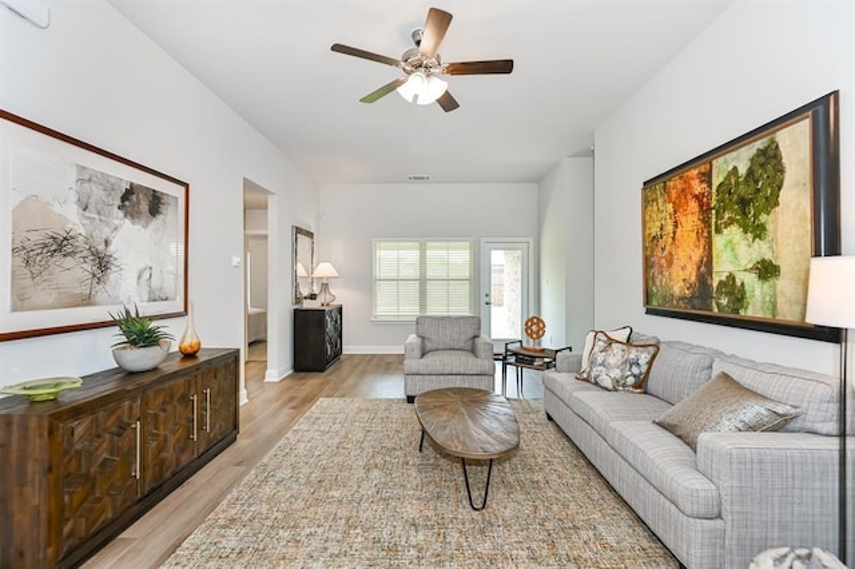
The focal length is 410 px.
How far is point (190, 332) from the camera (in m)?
2.910
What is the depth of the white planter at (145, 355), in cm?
238.5
